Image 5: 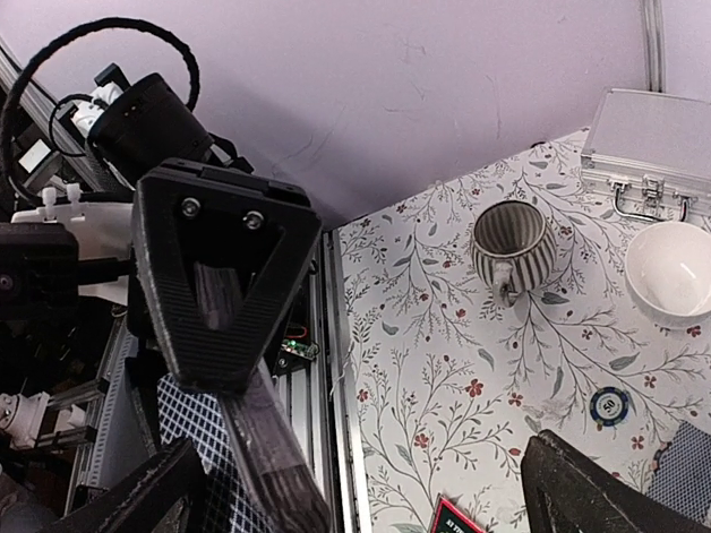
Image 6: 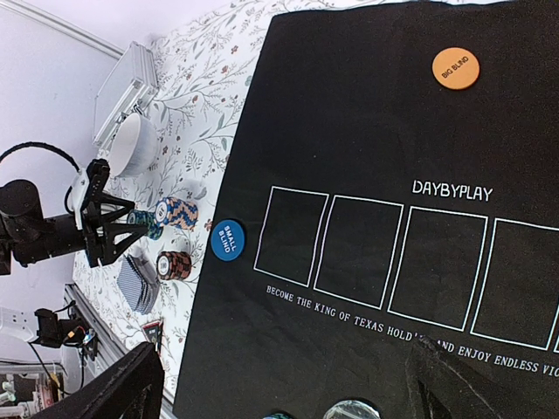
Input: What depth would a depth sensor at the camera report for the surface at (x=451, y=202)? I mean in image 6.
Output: About 224 mm.
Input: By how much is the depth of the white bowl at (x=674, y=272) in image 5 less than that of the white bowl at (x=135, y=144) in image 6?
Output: 123 mm.
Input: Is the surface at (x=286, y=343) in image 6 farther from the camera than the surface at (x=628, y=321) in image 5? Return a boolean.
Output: False
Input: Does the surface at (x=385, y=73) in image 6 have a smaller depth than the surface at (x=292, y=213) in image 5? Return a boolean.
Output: False
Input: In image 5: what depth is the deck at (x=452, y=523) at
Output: About 292 mm.
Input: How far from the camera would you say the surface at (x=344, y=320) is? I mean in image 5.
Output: About 516 mm.
